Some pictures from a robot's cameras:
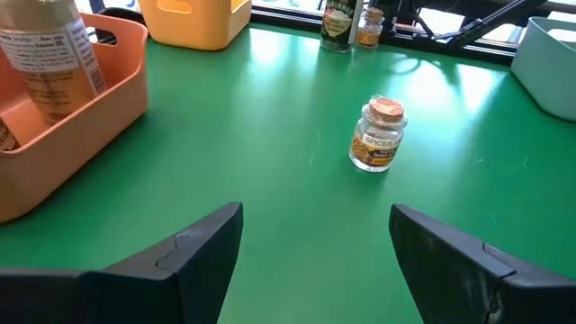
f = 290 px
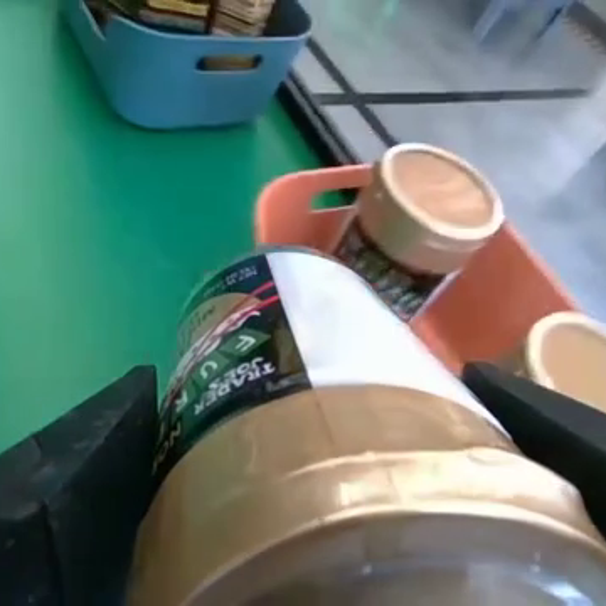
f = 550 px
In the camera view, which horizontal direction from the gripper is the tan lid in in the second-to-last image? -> right
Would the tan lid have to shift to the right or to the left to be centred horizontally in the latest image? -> left
